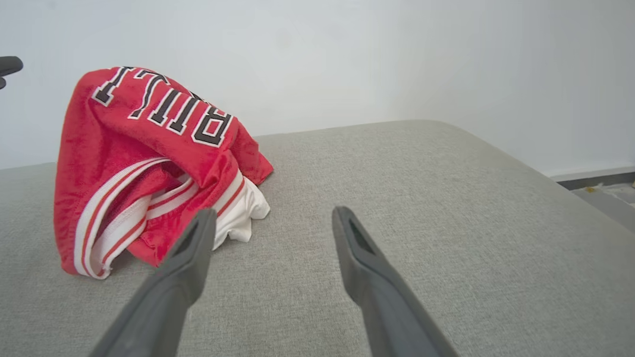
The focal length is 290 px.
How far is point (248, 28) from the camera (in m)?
0.570
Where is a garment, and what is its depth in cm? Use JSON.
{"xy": [141, 163], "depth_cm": 23.8}
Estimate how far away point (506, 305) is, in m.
0.195
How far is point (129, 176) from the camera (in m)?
0.231
